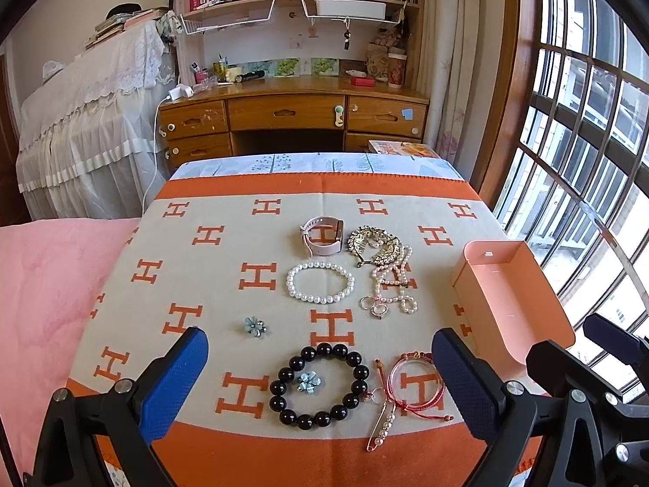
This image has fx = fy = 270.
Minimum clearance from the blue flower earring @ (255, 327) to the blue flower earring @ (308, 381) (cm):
6.6
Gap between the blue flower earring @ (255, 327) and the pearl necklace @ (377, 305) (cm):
10.9
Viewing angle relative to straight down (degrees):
47
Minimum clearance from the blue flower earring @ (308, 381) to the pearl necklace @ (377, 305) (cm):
9.6
